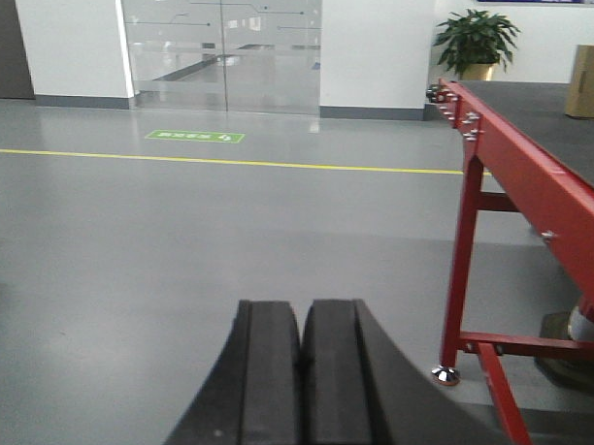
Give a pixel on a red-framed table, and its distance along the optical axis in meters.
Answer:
x=518, y=167, 0.9 m
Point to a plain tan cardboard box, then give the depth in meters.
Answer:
x=590, y=80, 1.1 m
